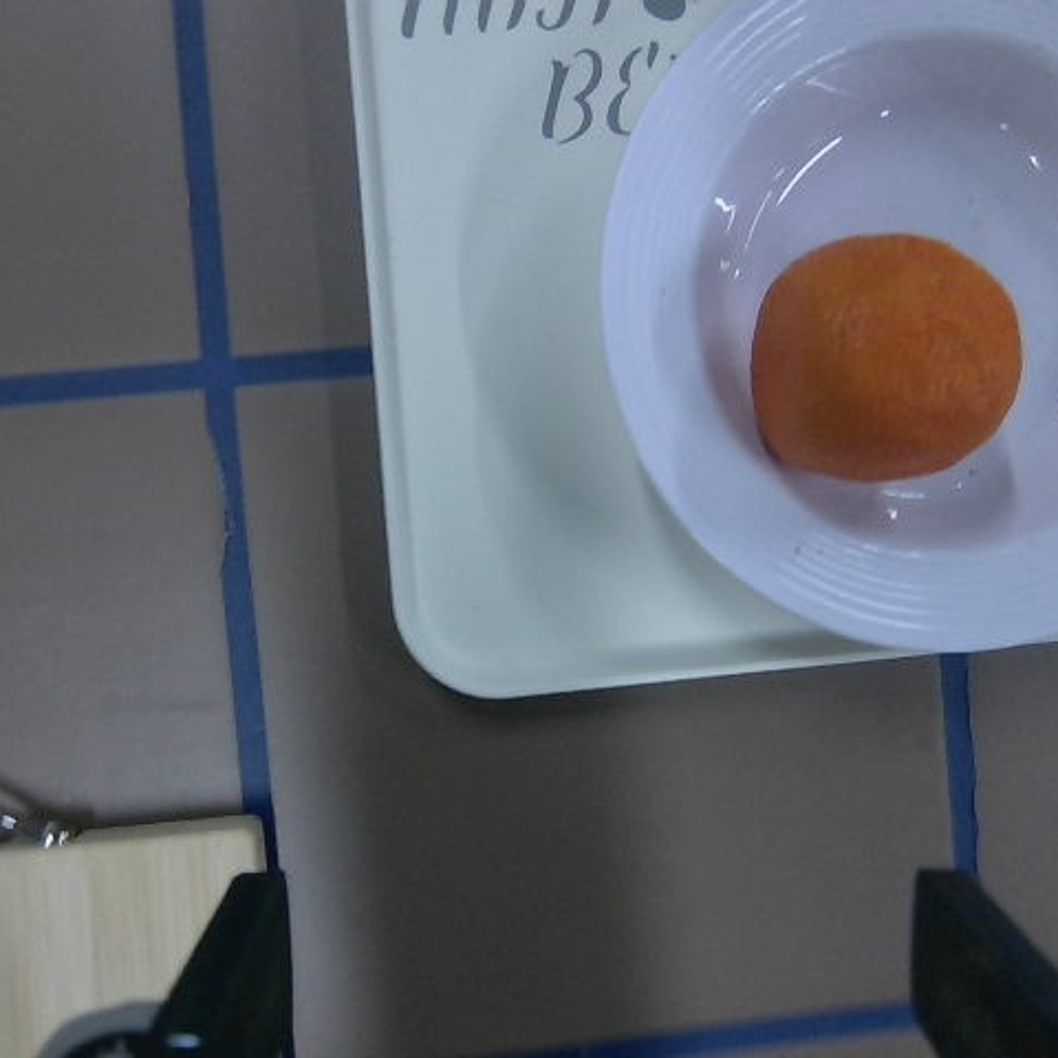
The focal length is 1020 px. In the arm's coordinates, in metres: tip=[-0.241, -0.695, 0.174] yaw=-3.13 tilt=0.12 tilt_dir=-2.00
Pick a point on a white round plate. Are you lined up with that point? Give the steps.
White round plate: at (1028, 133)
Where the gripper would land: (526, 709)
Error right in the image ≈ 0.158 m
Error up in the image ≈ 0.181 m
Image right, in the arm's axes = (cos(yaw), sin(yaw)) = (cos(-3.13), sin(-3.13)) = (-1.000, -0.012)
Image up, in the arm's axes = (-sin(yaw), cos(yaw)) = (0.012, -1.000)
Move = error right × image right + error up × image up = 0.158 × (-1.000, -0.012) + 0.181 × (0.012, -1.000) = (-0.156, -0.183) m
Goal = tip + move = (-0.241, -0.695) + (-0.156, -0.183) = (-0.397, -0.878) m
Distance to move = √((-0.156)² + (-0.183)²) = 0.240 m
Lined up (within 0.02 m)? 0.240 ≥ 0.02, so no
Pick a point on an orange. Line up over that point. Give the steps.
Orange: at (887, 342)
Where the gripper would land: (526, 709)
Error right in the image ≈ 0.089 m
Error up in the image ≈ 0.105 m
Image right, in the arm's axes = (cos(yaw), sin(yaw)) = (cos(-3.13), sin(-3.13)) = (-1.000, -0.012)
Image up, in the arm's axes = (-sin(yaw), cos(yaw)) = (0.012, -1.000)
Move = error right × image right + error up × image up = 0.089 × (-1.000, -0.012) + 0.105 × (0.012, -1.000) = (-0.088, -0.106) m
Goal = tip + move = (-0.241, -0.695) + (-0.088, -0.106) = (-0.329, -0.801) m
Distance to move = √((-0.088)² + (-0.106)²) = 0.138 m
Lined up before moving (within 0.02 m)? 0.138 ≥ 0.02, so no
